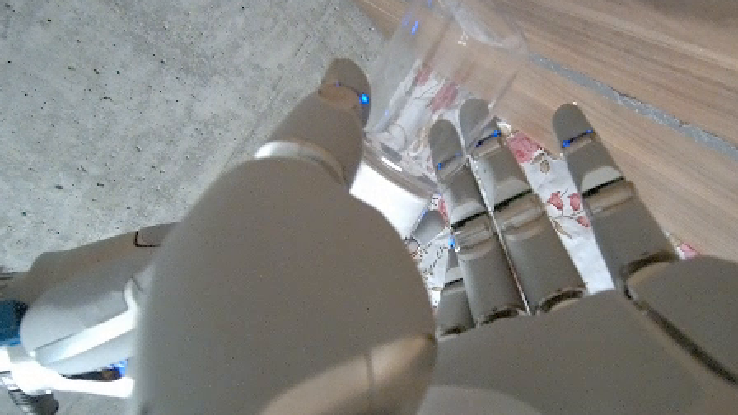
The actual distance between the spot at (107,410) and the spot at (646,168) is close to 1335mm.
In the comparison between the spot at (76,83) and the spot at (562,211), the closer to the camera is the spot at (562,211).
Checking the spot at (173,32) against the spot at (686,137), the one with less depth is the spot at (686,137).
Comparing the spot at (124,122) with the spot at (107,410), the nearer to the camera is the spot at (124,122).
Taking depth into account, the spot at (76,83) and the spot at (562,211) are 786mm apart.
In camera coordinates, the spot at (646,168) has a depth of 313mm.
